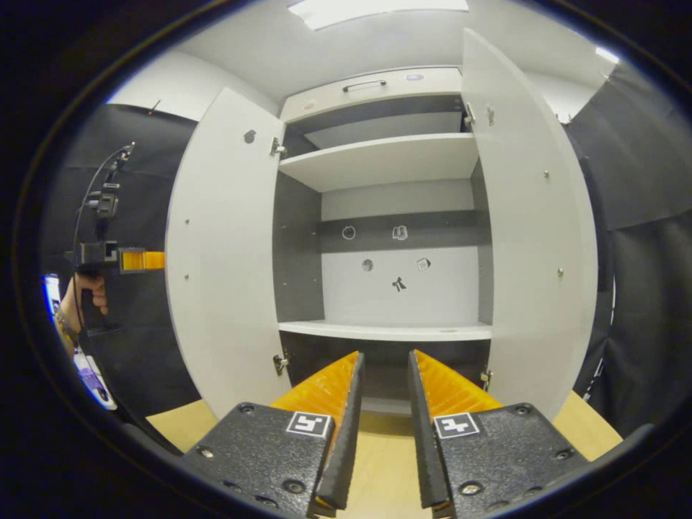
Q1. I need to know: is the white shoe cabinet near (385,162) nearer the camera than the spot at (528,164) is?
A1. no

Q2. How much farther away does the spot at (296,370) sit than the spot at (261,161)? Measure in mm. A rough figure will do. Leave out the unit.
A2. 88

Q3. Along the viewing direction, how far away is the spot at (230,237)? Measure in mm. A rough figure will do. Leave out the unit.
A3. 418

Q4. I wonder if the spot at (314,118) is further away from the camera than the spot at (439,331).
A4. yes

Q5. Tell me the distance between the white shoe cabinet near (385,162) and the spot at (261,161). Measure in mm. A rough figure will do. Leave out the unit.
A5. 301

